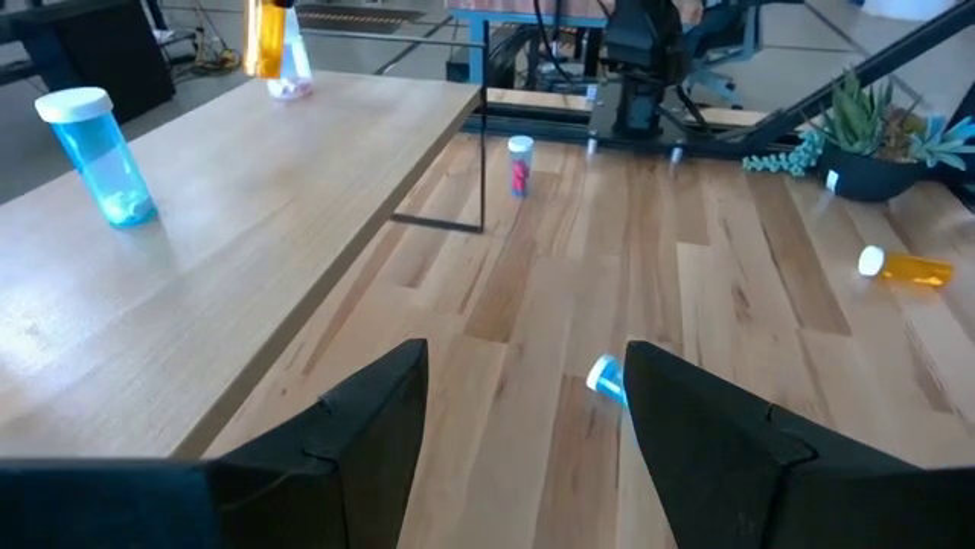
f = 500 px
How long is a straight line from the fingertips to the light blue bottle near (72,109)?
~23.4 cm
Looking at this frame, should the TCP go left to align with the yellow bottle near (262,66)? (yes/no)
yes
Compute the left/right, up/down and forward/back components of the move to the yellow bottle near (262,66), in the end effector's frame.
left by 15.4 cm; up by 7.6 cm; forward by 23.7 cm
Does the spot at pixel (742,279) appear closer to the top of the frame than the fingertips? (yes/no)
yes
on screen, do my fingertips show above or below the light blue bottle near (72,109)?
below
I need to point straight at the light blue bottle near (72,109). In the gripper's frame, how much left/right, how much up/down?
left by 19.1 cm; up by 5.2 cm
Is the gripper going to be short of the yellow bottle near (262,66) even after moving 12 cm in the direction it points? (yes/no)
yes
